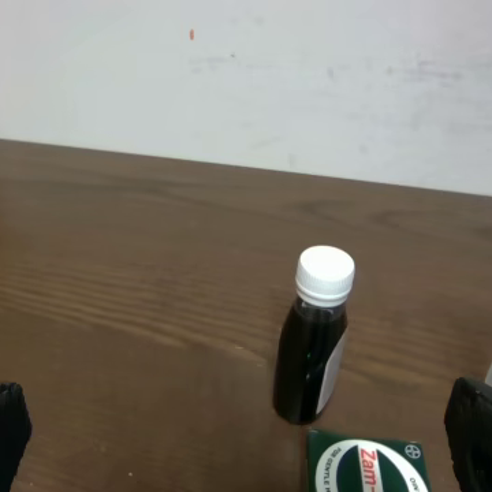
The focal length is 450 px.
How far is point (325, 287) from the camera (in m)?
0.229
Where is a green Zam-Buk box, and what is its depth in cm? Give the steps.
Pixel: (356, 465)
Edges: (308, 461), (422, 461)
Size in pixels = 422 - 308 = 114 px
Actual size ≈ 6.1 cm
Distance = focal length × actual size / size in pixels = 450 × 6.1 / 114 = 24.1 cm
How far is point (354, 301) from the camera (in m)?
0.383
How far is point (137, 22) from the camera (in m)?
0.561
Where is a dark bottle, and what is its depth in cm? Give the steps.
Pixel: (313, 330)
Edges: (284, 328), (343, 342)
Size in pixels = √((343 - 284)² + (342 - 328)²) = 61 px
Actual size ≈ 3.4 cm
Distance = focal length × actual size / size in pixels = 450 × 3.4 / 61 = 25.1 cm
